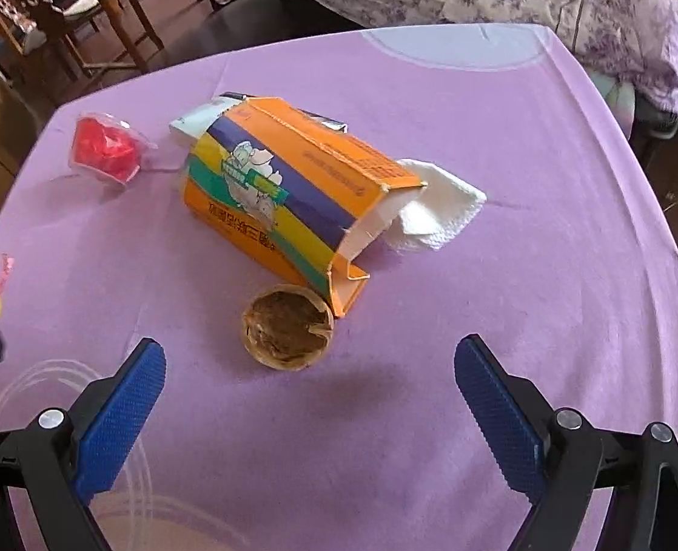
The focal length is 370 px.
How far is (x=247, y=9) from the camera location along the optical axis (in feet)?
4.273

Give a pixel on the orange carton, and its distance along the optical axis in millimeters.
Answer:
[292, 206], 118 millimeters

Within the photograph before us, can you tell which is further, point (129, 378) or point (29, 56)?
point (29, 56)

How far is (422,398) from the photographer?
0.126 meters

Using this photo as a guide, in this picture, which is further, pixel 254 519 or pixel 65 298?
pixel 65 298

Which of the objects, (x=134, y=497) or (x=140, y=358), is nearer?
(x=140, y=358)

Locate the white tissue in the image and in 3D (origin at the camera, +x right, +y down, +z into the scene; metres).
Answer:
[437,214], at (0.036, -0.022, 0.131)

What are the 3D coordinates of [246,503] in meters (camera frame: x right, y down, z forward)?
(-0.032, 0.086, 0.117)

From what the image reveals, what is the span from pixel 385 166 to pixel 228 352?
94mm

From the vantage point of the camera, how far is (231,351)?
0.145m

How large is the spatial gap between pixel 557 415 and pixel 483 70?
0.671ft

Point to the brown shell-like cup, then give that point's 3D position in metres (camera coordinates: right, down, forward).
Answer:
(290, 327), at (-0.017, 0.019, 0.133)

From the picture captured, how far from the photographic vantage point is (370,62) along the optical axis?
21.3cm

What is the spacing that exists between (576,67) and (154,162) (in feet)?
0.948

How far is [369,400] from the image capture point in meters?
0.129

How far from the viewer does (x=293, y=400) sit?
13.3 cm

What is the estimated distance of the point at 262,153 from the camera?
0.435 feet

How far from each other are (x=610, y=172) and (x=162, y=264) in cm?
23.4

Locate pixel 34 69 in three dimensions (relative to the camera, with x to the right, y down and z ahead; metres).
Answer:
(-1.094, -0.716, 0.848)

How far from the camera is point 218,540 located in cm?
11.1
